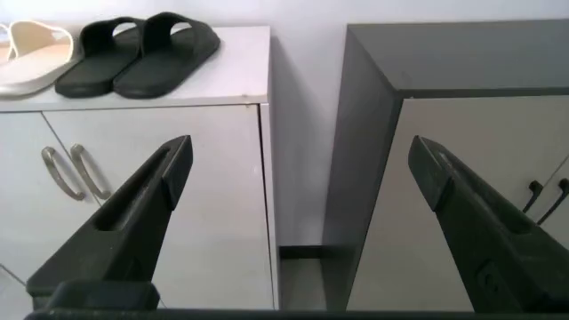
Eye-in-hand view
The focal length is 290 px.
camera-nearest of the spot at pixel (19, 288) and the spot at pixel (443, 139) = spot at pixel (443, 139)
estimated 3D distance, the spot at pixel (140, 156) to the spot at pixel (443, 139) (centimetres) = 36.8
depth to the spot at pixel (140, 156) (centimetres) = 36.1
